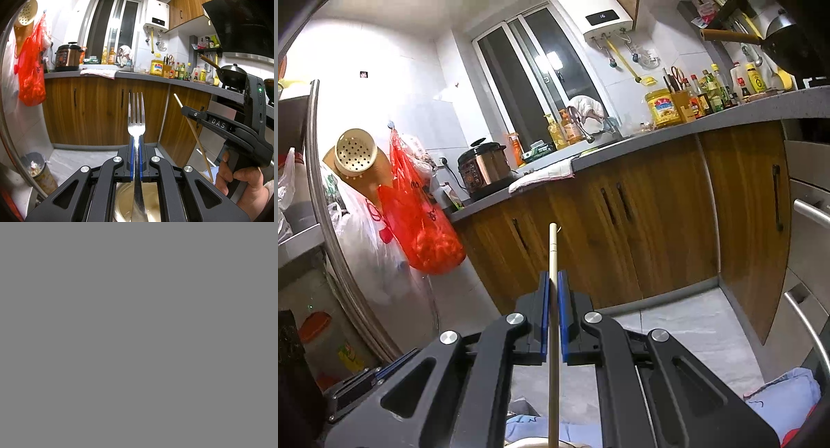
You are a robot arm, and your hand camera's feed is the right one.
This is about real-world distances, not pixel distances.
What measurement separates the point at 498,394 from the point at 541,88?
1.688 meters

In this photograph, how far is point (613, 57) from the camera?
0.990 metres

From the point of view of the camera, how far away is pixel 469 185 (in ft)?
3.339

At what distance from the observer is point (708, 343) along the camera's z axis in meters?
0.571

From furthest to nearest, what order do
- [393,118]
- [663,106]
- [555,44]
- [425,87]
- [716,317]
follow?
[555,44] > [425,87] > [663,106] > [393,118] > [716,317]

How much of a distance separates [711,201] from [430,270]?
3.836 ft

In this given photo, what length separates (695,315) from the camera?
0.735 meters

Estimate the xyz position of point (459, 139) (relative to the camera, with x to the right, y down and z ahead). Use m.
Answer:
(-0.624, -0.588, 1.255)

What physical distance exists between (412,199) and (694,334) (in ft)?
4.137

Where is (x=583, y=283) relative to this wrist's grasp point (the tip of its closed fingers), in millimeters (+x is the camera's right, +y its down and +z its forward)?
(146, 227, 822)

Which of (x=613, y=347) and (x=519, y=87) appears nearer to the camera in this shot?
(x=613, y=347)

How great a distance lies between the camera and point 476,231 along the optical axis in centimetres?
100.2

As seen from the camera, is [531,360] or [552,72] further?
[552,72]

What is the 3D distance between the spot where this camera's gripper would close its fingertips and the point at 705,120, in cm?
67.5

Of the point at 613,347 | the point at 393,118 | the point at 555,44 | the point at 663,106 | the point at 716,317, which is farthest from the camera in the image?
the point at 555,44

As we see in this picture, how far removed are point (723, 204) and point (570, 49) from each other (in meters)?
1.492

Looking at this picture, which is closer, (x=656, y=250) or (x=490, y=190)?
(x=656, y=250)

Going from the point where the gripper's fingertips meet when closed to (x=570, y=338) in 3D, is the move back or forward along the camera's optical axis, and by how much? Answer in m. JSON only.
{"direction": "back", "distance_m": 0.057}

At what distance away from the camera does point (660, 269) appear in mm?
830

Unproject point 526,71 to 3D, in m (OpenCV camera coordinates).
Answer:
(-0.194, -1.198, 1.316)

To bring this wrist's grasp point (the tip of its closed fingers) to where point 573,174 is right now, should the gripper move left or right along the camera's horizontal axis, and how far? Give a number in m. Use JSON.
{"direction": "right", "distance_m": 0.079}

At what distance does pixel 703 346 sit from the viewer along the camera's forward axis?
57.2cm

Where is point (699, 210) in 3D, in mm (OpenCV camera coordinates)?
(597, -64, 700)

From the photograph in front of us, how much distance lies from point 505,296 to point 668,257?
2.808 feet

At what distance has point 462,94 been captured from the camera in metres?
1.208

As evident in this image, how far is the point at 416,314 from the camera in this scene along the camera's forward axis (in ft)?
2.209

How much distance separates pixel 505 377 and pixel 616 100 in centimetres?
141.8
